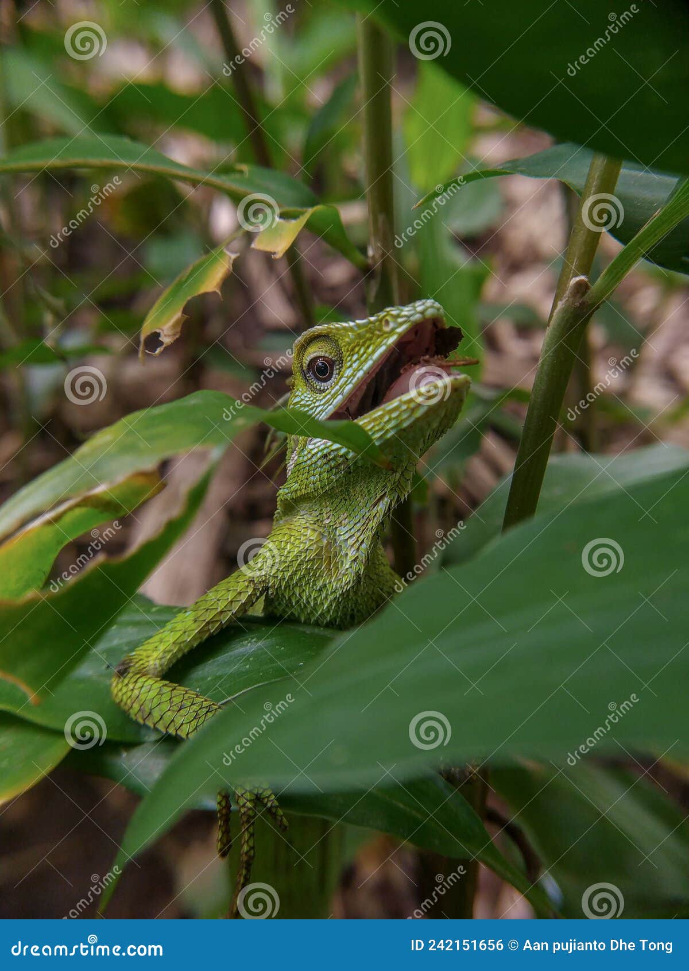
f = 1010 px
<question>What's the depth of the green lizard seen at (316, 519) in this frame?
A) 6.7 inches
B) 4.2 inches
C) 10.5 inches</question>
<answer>A) 6.7 inches</answer>
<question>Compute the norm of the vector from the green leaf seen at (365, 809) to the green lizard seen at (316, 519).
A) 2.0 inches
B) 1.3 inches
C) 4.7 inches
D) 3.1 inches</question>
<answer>A) 2.0 inches</answer>
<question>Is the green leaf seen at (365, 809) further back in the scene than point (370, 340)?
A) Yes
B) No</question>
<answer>B) No</answer>
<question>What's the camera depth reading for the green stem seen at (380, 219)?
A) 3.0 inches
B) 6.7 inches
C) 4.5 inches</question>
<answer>B) 6.7 inches</answer>
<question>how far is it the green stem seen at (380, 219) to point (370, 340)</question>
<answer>0.9 inches</answer>
